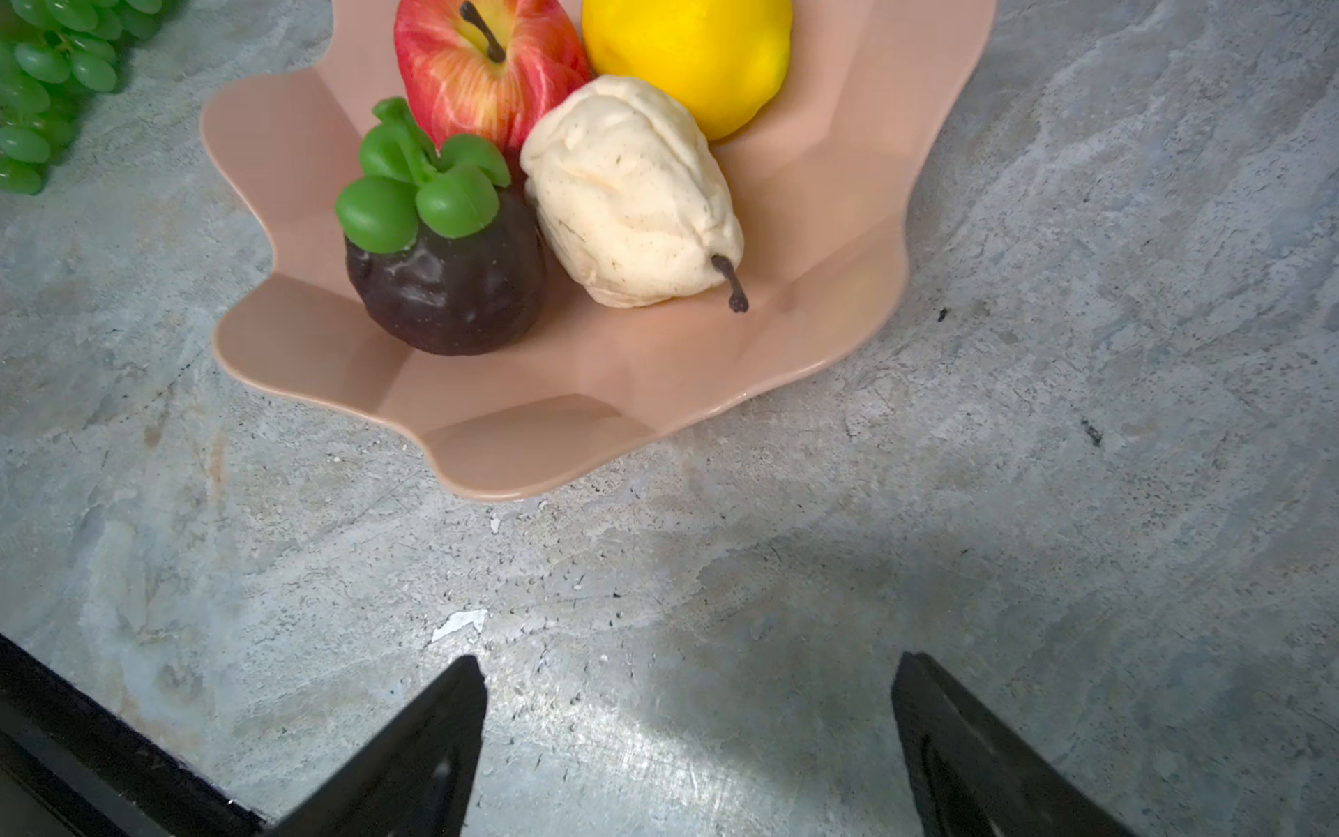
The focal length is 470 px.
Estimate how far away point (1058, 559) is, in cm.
14.9
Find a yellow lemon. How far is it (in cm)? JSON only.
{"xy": [708, 50], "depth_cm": 14.4}
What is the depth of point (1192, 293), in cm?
16.2
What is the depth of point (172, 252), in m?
0.249
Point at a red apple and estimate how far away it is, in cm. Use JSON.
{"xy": [495, 62], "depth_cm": 14.8}
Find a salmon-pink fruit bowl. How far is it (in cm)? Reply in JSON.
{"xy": [518, 416], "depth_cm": 14.3}
